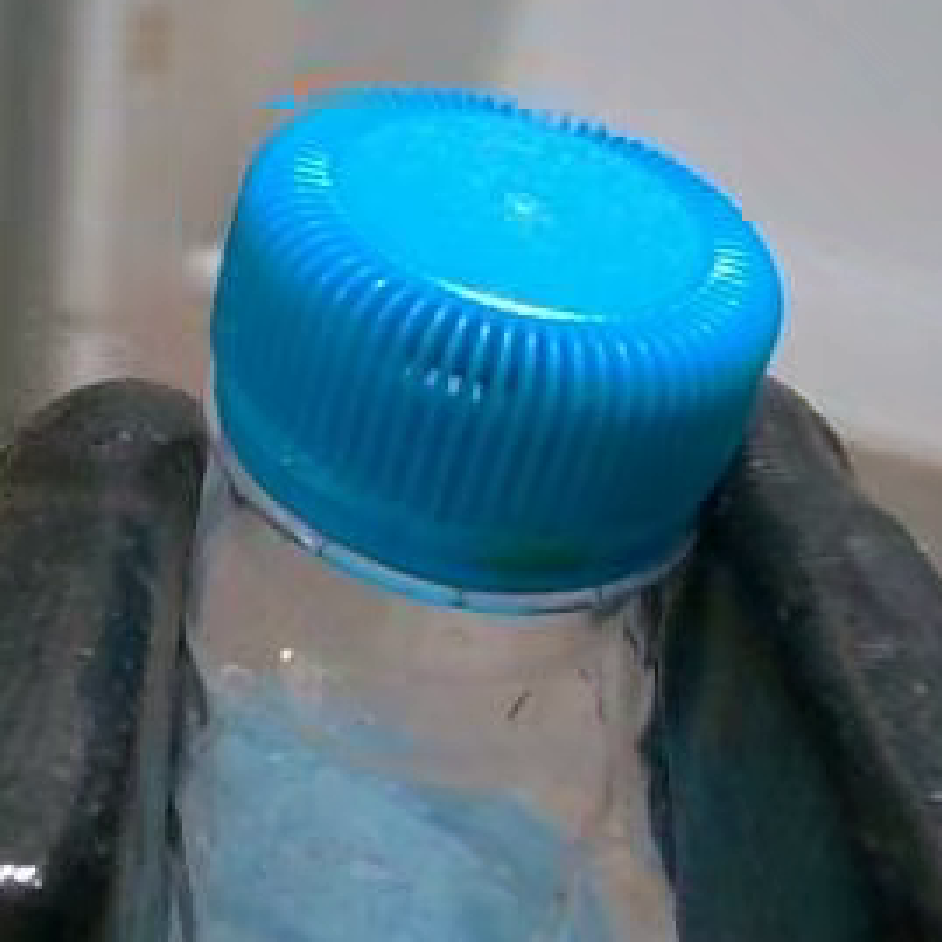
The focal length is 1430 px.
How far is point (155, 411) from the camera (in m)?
0.083
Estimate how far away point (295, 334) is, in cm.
7.4
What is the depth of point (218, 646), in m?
0.084
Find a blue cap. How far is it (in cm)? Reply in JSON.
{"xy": [488, 323], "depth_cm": 6.9}
